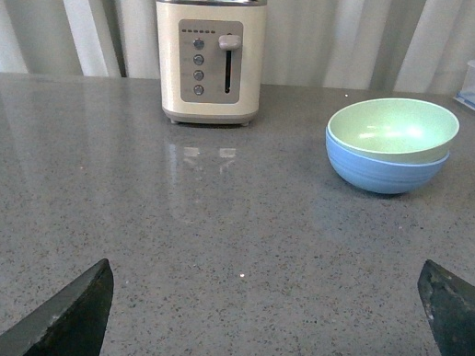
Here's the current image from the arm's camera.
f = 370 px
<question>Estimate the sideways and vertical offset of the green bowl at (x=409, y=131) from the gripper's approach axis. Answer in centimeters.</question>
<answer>It's 21.6 centimeters right and 8.7 centimeters down in the gripper's frame.</answer>
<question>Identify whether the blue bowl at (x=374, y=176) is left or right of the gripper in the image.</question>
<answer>Right.</answer>
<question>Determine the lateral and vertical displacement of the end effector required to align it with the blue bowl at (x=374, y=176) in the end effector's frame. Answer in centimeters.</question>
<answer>In gripper coordinates, pointing the fingers straight at the blue bowl at (x=374, y=176) calls for a shift of 14.4 centimeters right and 10.4 centimeters down.</answer>
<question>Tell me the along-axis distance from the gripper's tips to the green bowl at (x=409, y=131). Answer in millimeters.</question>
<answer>354 millimeters ahead.</answer>
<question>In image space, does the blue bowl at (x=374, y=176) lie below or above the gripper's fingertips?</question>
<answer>The blue bowl at (x=374, y=176) appears above the gripper's fingertips in the picture.</answer>
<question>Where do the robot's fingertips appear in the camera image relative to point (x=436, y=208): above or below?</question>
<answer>The robot's fingertips appear below point (x=436, y=208) in the camera image.</answer>
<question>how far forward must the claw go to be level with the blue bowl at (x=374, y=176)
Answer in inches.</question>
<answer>Roughly 10.4 inches.</answer>
